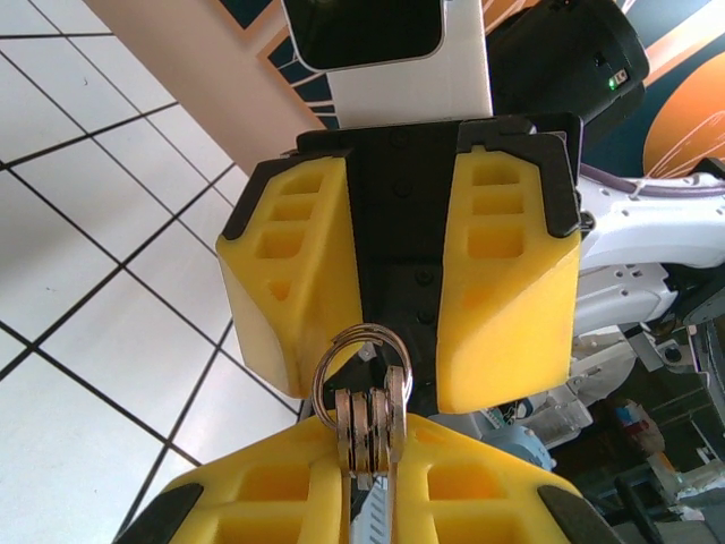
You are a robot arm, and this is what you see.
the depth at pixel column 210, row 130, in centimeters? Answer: roughly 59.5 cm
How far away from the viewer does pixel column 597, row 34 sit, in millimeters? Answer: roughly 172 mm
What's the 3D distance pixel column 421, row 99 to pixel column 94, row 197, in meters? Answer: roughly 0.326 m
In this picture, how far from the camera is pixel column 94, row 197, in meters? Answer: roughly 0.361 m
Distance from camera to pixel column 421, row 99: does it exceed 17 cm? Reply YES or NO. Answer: NO
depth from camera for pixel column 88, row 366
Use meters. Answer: roughly 0.278 m
